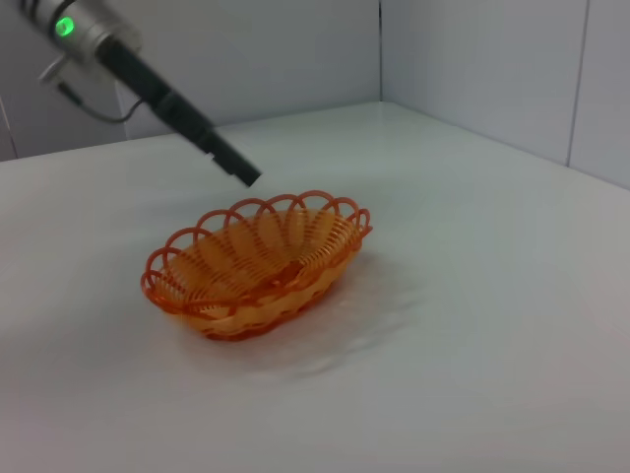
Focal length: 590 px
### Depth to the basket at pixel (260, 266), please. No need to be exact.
46 centimetres

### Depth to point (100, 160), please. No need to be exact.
77 centimetres

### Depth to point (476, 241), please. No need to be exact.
49 centimetres

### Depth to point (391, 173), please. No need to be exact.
66 centimetres

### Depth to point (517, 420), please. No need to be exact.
31 centimetres

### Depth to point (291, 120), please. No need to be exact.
90 centimetres

